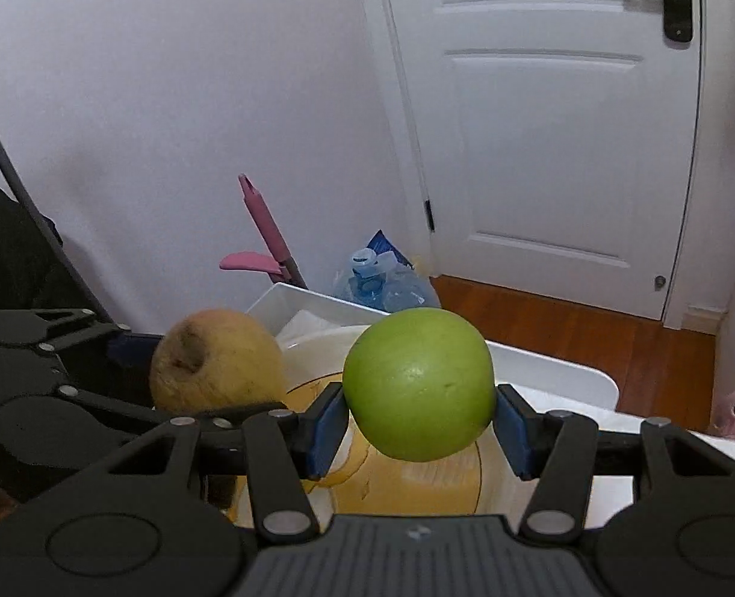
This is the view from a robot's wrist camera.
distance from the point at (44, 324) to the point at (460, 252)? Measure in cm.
133.2cm
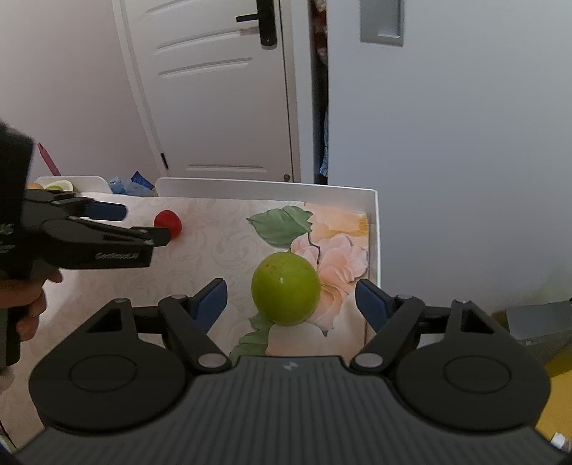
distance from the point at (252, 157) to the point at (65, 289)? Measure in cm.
114.2cm
